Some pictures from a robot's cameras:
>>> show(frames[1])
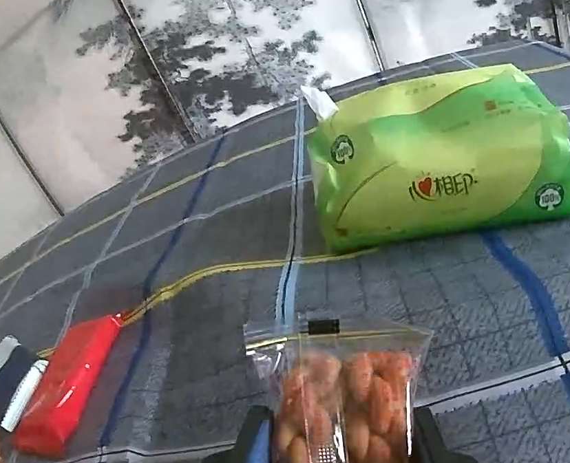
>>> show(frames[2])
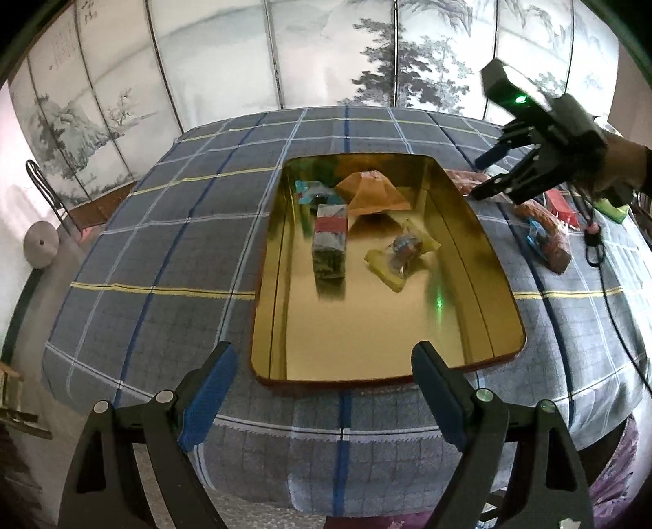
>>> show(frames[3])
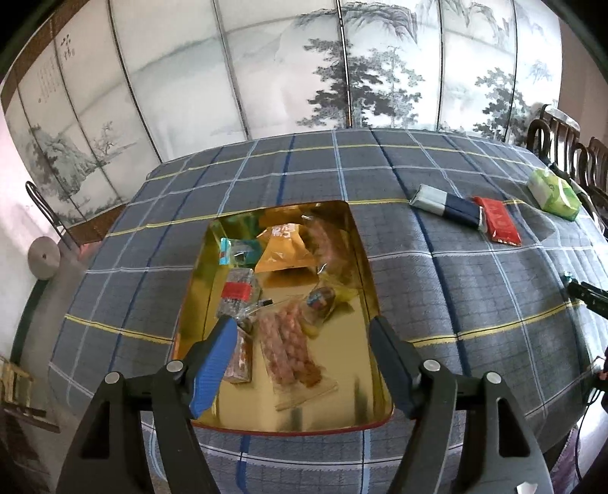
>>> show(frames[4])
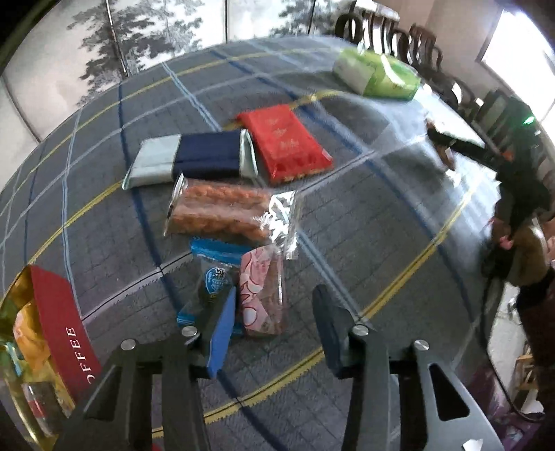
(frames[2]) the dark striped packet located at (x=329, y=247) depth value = 19.0 cm
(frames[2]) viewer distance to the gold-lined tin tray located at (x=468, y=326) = 18.1 cm
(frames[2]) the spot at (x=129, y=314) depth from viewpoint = 20.9 cm
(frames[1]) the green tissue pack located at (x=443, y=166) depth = 17.8 cm
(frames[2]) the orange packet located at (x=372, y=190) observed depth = 24.0 cm
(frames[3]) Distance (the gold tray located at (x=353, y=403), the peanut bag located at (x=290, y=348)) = 7.6 cm
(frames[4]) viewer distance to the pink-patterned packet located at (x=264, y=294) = 11.3 cm
